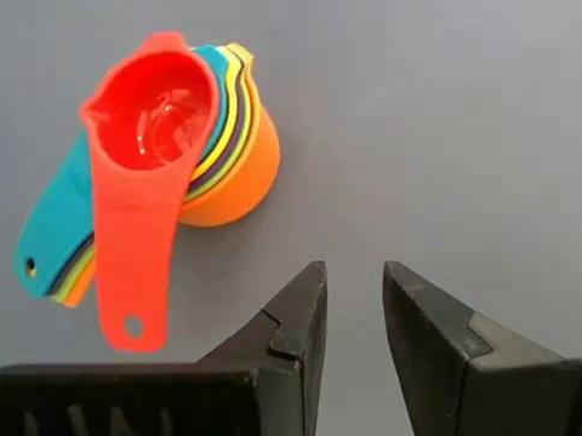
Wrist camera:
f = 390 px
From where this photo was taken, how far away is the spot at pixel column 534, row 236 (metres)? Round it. 0.20
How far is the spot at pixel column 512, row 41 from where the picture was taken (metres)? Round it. 0.23
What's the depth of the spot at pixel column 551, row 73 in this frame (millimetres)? 220
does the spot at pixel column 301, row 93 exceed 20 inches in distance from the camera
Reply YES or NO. NO
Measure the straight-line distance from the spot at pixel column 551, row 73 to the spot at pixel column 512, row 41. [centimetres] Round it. 3
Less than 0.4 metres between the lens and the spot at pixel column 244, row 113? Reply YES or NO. YES
